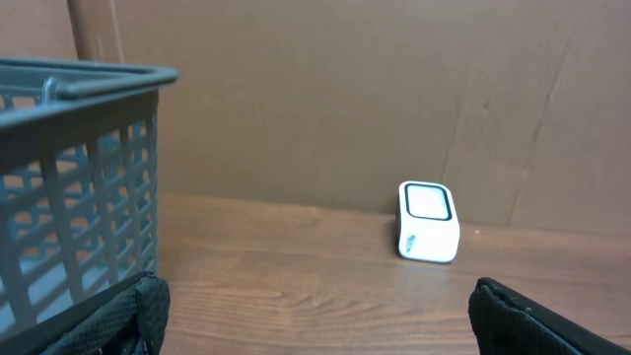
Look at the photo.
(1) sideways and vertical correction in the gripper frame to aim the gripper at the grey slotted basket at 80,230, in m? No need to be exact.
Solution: Move 0.16 m left and 0.06 m down.
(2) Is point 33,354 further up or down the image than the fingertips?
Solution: Point 33,354 is further down in the image.
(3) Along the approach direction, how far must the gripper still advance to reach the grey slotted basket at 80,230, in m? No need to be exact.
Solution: The grey slotted basket at 80,230: 0.11 m.
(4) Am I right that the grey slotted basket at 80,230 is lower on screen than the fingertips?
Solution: No.
